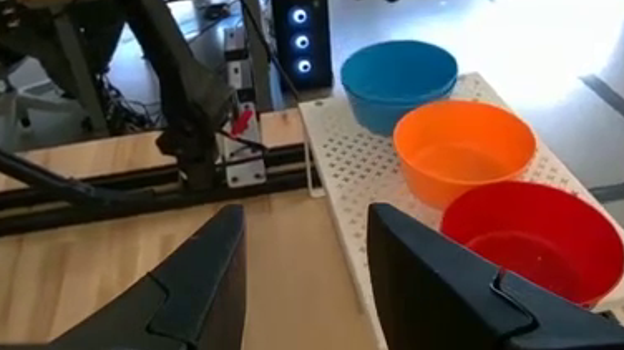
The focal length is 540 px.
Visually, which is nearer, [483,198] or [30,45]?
[483,198]

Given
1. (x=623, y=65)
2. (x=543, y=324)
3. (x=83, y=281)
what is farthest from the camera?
(x=623, y=65)

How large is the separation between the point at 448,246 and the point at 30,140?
2498 millimetres

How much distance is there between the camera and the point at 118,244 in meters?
0.66

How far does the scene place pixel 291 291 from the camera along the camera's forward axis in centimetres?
59.6

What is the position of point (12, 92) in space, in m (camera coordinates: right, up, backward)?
(-1.360, 0.375, -2.322)

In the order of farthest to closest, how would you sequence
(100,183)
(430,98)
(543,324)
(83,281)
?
(100,183)
(83,281)
(430,98)
(543,324)

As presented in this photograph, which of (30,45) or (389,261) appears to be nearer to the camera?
(389,261)

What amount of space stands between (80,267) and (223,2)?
2466 millimetres

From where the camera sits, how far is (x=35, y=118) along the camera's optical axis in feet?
7.85

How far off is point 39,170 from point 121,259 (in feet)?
0.51

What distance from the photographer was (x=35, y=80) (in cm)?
249.3

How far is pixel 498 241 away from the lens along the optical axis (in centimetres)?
44.7

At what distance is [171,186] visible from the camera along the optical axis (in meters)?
0.72

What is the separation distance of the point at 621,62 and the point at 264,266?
2.39m

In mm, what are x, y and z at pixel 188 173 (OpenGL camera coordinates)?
(-160, 3, -686)

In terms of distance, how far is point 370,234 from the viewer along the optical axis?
0.11 metres

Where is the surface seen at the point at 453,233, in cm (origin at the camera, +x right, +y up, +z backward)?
(10.7, -4.4, -42.6)

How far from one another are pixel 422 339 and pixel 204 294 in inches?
1.39

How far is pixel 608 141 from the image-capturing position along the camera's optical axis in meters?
2.05

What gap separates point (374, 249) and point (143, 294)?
0.161ft

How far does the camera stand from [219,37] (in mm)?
2546

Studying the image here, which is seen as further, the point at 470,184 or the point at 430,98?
the point at 430,98
